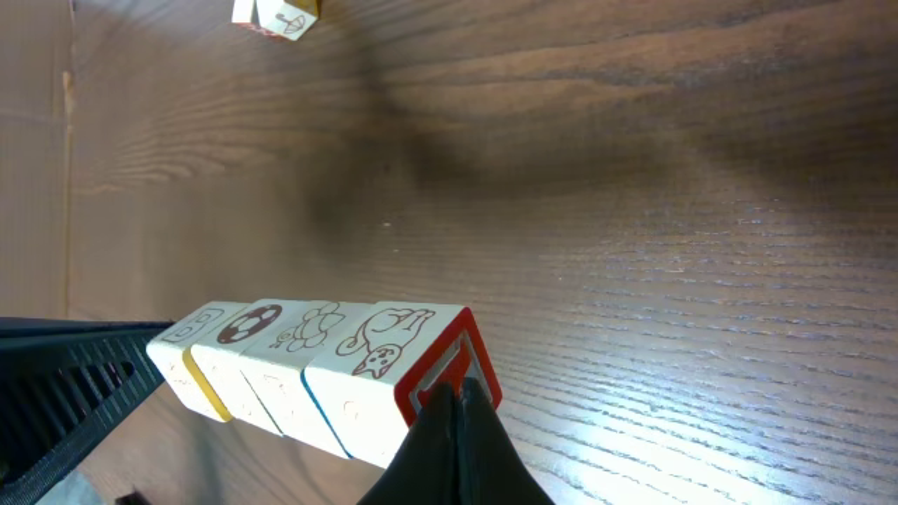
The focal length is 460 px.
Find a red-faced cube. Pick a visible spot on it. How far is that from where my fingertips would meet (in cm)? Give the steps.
Where the fingertips would meet: pixel (444, 417), depth: about 9.5 cm
Red-faced cube: pixel (410, 348), depth: about 10.0 cm
Ahead = object depth - fingertip depth = 10.0 - 9.5 = 0.5 cm
Right of the fingertips: about -0.7 cm
Down from the fingertips: about -1.3 cm
Straight-line distance = sqrt(ahead^2 + right^2 + down^2) = sqrt(0.5^2 + (-0.7)^2 + (-1.3)^2) = 1.6 cm
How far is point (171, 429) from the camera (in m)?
0.493
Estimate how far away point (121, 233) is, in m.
0.599
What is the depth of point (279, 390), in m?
0.117
